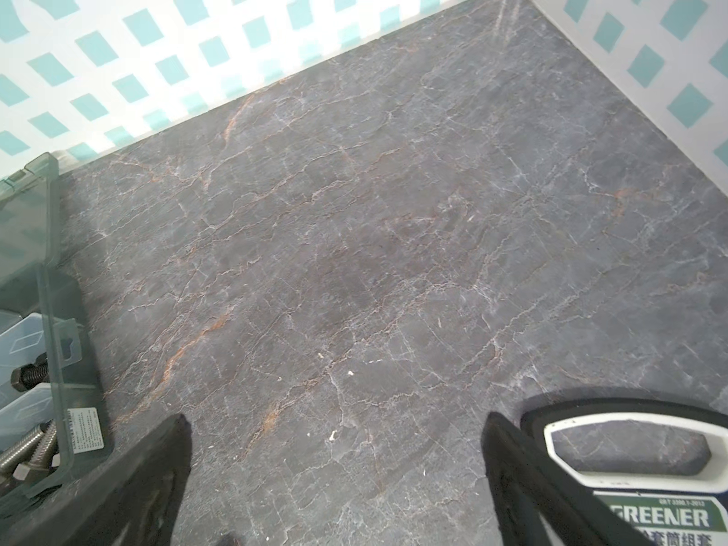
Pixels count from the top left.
In camera coordinates, the spot at pixel 434,262 has a depth of 29.0 centimeters.
The spot at pixel 280,32 appears at a camera distance of 38.5 centimeters.
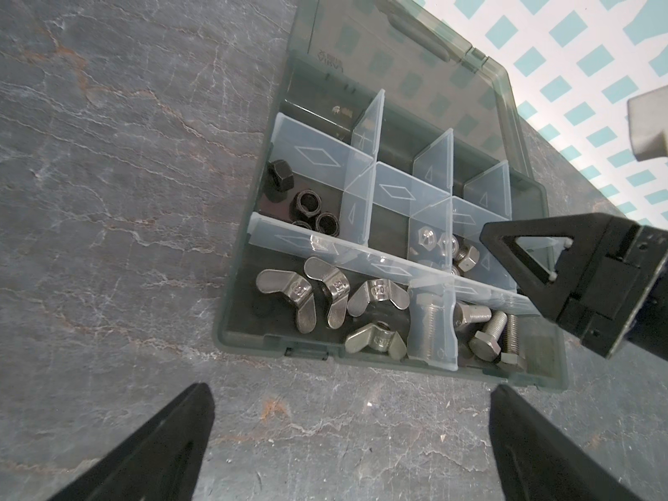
In camera coordinates, the spot at pixel 231,385 has a depth of 18.6 centimeters.
The spot at pixel 325,401 appears at a camera distance of 20.7 centimeters.
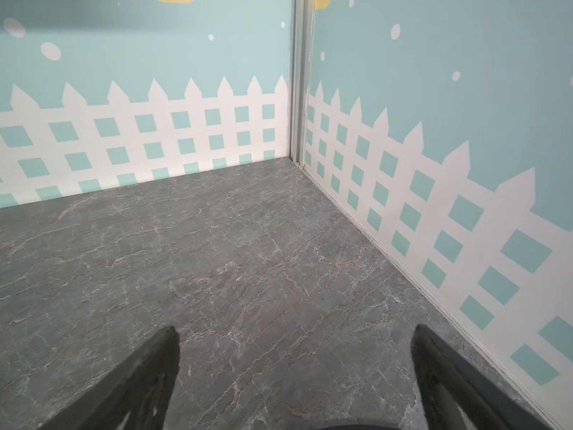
In camera coordinates, the spot at pixel 520,86 has a depth of 19.5 centimeters.
The spot at pixel 80,225 appears at a camera distance of 36.8 centimeters.
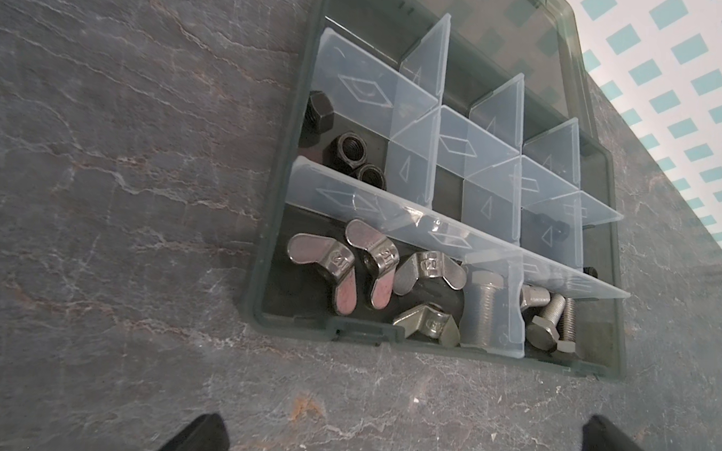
In camera coordinates, the spot at pixel 389,275 has a depth of 22.0 centimeters.
The spot at pixel 662,381 appears at a camera distance of 39.2 centimeters.
